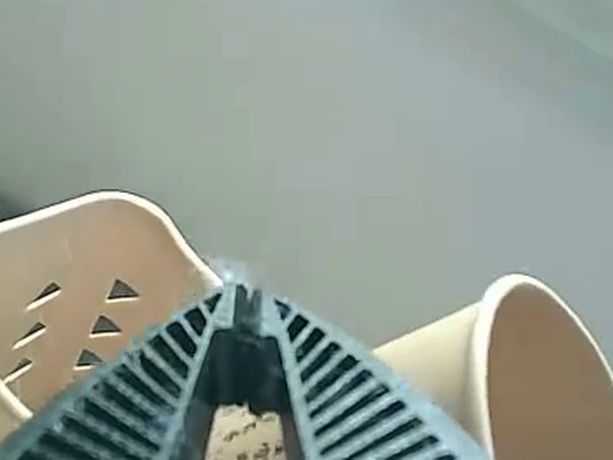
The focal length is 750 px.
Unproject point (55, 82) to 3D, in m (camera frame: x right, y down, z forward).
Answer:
(-0.135, -0.080, 0.397)

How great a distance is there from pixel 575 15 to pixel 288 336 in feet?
0.78

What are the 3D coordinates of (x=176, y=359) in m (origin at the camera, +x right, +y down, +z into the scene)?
(-0.019, 0.019, 0.111)

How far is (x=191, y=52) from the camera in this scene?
371 millimetres

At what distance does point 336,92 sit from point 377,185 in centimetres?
5.3

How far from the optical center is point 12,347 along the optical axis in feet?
0.74

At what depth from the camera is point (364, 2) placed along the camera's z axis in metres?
0.34

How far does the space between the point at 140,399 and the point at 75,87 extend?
1.080ft

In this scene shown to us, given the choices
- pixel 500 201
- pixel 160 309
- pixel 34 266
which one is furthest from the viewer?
pixel 500 201

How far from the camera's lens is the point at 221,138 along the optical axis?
389mm

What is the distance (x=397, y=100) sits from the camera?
0.36 metres

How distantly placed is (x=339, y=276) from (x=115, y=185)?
0.444 ft

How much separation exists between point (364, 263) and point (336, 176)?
52 millimetres

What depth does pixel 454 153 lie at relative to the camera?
362 mm

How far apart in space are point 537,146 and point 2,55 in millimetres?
282

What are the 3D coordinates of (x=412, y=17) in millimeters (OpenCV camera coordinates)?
(48, -97, 334)

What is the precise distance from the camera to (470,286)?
0.39 m

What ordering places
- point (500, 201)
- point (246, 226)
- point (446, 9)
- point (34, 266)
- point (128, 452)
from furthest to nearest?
1. point (246, 226)
2. point (500, 201)
3. point (446, 9)
4. point (34, 266)
5. point (128, 452)

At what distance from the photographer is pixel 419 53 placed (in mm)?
342

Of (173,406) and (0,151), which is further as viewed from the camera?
(0,151)

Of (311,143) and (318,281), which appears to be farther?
(318,281)

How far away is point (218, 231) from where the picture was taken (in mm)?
416
